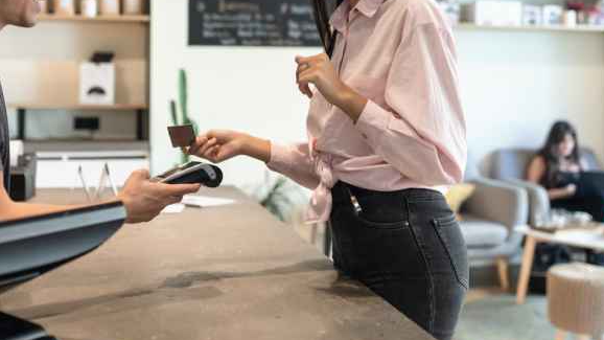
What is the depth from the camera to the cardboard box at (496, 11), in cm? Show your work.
Edge pixels: (461, 12), (523, 14)
Physical size across the view ~ 39.5 cm
Size in the image = sqrt((523 - 461)**2 + (14 - 12)**2) = 62 px
Focal length ~ 870 px
Depth = focal length * physical size / size in the image = 870 * 39.5 / 62 = 554.3 cm
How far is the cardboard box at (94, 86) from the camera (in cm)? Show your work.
Edge pixels: (97, 63), (97, 105)
Physical size across the view ~ 24.1 cm
Size in the image = 105 - 63 = 42 px
Depth = focal length * physical size / size in the image = 870 * 24.1 / 42 = 499.2 cm
